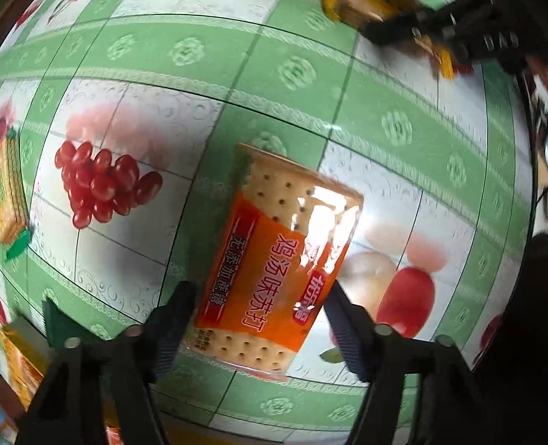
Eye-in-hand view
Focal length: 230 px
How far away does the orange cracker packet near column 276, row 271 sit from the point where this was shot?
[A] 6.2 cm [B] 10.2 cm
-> [B] 10.2 cm
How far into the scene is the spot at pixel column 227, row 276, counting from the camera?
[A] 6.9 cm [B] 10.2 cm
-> [B] 10.2 cm
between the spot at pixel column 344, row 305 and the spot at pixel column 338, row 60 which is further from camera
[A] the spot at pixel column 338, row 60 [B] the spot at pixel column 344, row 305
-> [A] the spot at pixel column 338, row 60
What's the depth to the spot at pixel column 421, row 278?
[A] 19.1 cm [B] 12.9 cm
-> [B] 12.9 cm
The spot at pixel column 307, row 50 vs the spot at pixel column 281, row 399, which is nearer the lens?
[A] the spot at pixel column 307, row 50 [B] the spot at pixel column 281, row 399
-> [A] the spot at pixel column 307, row 50
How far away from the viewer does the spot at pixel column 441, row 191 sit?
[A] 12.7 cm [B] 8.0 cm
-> [A] 12.7 cm
